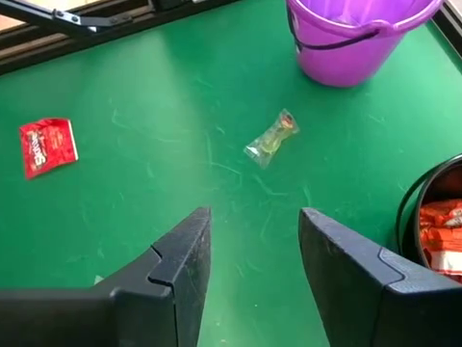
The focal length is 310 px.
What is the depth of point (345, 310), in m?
0.074
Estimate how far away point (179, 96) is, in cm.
45.0
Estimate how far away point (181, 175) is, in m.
0.404
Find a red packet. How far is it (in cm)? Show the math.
Location: (47, 139)
Edge pixels: (23, 151), (73, 140)
Apparent size = √((73 - 23)² + (151 - 140)²) = 51 px
True size ≈ 7.4 cm
Distance from the camera = focal length × true size / apparent size = 310 × 7.4 / 51 = 45.0 cm
